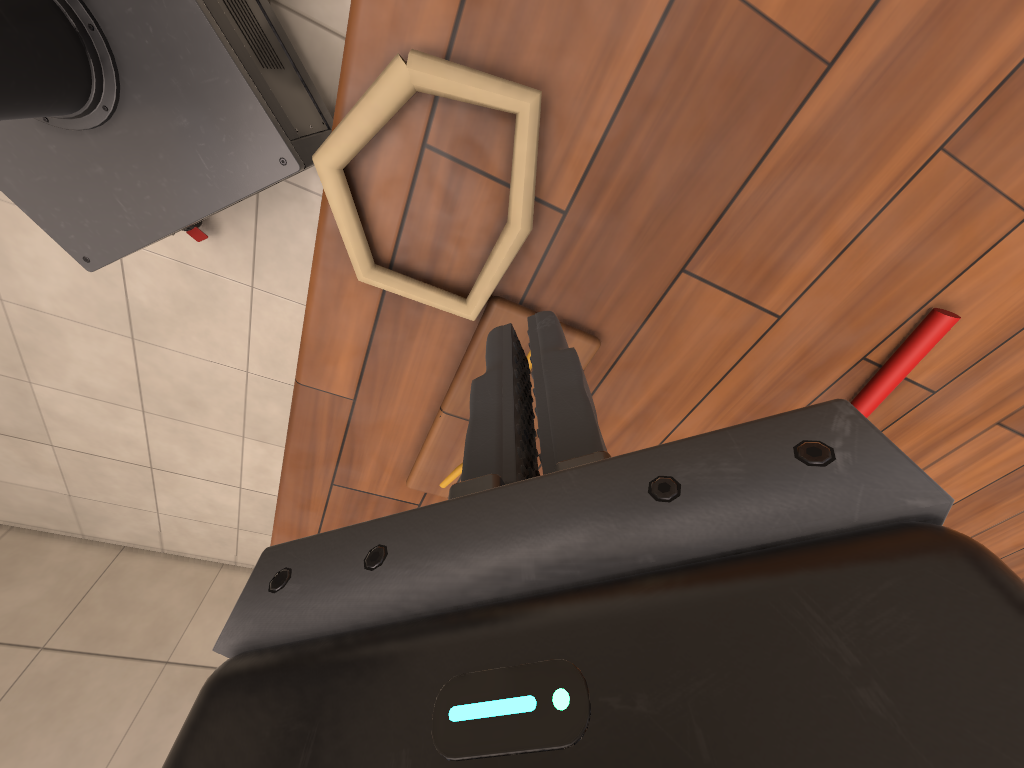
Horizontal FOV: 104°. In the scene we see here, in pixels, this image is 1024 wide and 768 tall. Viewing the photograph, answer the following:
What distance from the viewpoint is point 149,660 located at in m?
1.533

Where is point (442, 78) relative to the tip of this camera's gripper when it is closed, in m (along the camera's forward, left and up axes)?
(0.037, 0.040, 0.130)

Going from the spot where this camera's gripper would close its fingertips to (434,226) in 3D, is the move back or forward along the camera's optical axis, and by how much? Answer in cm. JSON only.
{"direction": "forward", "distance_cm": 9.5}

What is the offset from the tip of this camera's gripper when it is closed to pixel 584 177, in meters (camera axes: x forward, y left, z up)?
(0.080, -0.036, 0.104)

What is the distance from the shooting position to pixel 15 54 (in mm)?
440

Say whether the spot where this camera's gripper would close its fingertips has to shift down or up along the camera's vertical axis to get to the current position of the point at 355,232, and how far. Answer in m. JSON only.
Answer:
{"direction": "up", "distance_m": 0.073}

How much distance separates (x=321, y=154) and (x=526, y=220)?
0.114 meters

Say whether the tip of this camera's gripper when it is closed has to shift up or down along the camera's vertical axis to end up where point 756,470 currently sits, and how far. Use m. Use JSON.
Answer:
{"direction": "down", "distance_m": 0.029}

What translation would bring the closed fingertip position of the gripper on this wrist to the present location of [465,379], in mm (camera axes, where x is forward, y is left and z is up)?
(153, 42, -13)

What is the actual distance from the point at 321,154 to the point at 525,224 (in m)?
0.114

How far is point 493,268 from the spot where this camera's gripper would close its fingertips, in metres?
0.111

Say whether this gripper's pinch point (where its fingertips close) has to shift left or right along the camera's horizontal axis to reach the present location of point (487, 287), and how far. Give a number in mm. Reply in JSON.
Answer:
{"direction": "left", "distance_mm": 22}

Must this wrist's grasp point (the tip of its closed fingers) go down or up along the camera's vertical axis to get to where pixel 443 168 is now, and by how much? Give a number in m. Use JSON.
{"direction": "up", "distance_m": 0.107}

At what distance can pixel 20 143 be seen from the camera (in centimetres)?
58.9

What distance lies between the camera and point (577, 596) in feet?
0.173

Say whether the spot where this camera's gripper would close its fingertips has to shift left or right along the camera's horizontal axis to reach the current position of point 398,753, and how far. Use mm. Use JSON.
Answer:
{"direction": "left", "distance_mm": 19}

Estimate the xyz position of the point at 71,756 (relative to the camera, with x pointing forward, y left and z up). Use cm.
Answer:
(129.9, 144.0, -121.8)

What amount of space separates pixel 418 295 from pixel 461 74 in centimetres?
11.8

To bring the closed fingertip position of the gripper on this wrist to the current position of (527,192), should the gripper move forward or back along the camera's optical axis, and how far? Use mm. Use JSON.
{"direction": "forward", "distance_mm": 70}

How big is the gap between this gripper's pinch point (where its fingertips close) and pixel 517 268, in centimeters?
12.8
